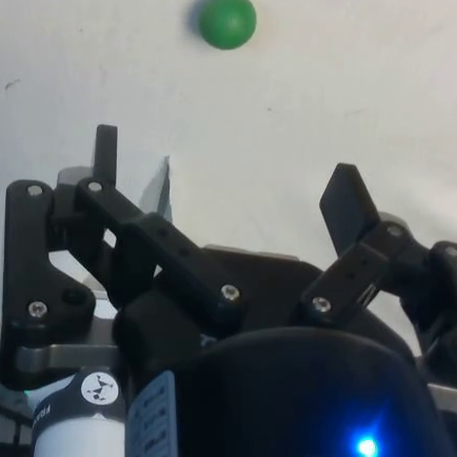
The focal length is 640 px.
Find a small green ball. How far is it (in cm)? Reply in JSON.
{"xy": [229, 14], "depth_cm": 47.1}
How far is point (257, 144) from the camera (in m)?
0.59
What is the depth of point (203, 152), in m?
0.59
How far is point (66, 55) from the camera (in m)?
0.53
